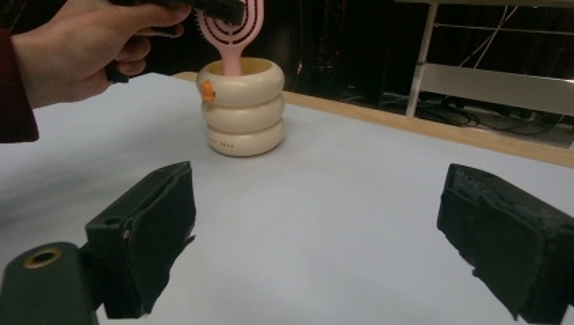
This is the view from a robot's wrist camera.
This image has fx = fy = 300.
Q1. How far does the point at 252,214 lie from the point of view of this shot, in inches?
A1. 11.0

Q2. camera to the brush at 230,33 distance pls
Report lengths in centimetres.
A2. 31.6

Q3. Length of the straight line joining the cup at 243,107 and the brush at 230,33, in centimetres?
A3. 8.0

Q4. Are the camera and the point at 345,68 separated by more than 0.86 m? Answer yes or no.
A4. yes

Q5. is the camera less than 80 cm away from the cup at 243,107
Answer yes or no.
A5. yes

